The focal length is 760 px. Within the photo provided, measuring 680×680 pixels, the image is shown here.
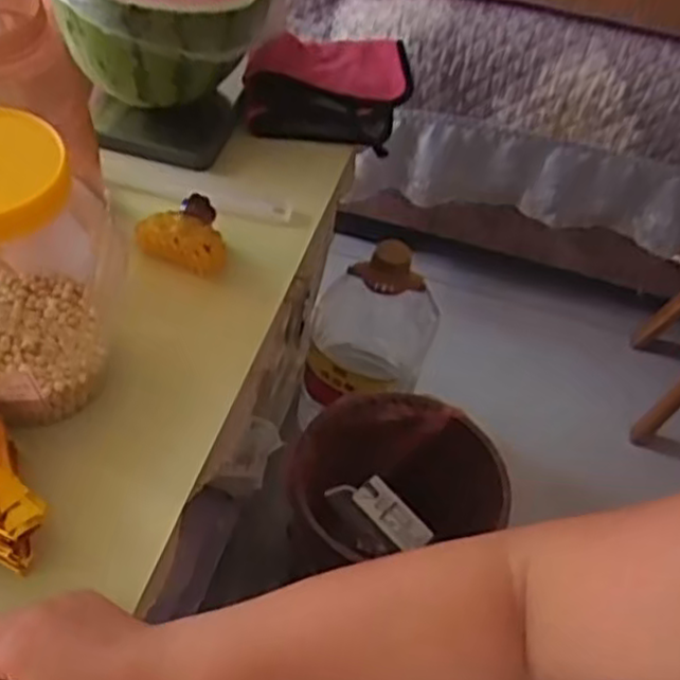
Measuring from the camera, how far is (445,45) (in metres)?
1.125

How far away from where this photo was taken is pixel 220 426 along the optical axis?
0.579 meters

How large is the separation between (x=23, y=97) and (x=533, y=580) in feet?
1.424

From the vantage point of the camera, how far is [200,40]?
668 millimetres

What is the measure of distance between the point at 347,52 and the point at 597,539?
0.622m

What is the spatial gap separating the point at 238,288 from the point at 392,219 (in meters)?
0.780

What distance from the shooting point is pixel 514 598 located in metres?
0.388

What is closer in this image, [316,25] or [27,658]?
[27,658]

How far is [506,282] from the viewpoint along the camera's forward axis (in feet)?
4.702

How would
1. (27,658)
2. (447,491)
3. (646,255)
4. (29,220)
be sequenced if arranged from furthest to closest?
(646,255)
(447,491)
(29,220)
(27,658)

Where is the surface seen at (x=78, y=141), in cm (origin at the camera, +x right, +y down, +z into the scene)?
(-19.4, -14.4, 56.6)

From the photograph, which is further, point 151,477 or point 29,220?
point 151,477

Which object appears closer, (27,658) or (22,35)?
(27,658)

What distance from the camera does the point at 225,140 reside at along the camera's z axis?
808mm

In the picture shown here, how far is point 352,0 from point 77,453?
0.852 metres

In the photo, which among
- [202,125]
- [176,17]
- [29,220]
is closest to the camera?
[29,220]

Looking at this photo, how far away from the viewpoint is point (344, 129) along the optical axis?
80.0 centimetres

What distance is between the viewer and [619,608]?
13.45 inches

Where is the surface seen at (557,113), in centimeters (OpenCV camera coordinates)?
(28.1, -29.3, 116.3)

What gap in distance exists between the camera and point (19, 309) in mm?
515

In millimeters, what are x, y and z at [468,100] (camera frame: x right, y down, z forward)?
(165, -319, 1166)

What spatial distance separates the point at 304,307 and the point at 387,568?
1.759ft

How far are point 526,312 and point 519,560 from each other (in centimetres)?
105.1
